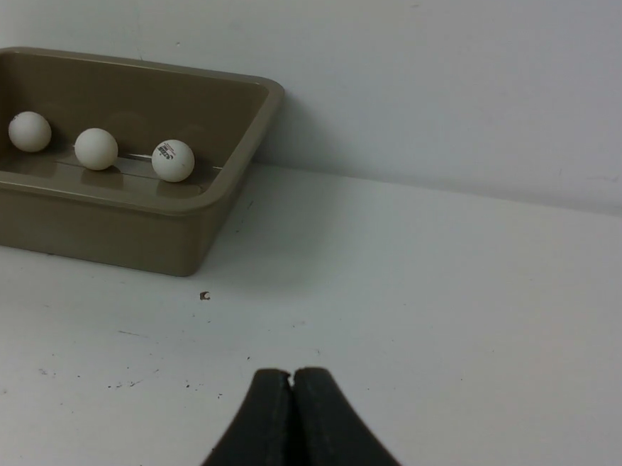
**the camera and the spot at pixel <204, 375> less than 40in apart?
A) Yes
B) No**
A)

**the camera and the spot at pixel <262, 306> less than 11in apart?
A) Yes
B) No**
B)

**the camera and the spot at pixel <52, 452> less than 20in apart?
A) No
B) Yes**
B)

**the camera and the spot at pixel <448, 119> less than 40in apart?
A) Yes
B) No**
A)

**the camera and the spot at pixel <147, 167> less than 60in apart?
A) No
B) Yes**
B)

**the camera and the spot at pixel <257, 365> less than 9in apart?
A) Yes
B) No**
B)

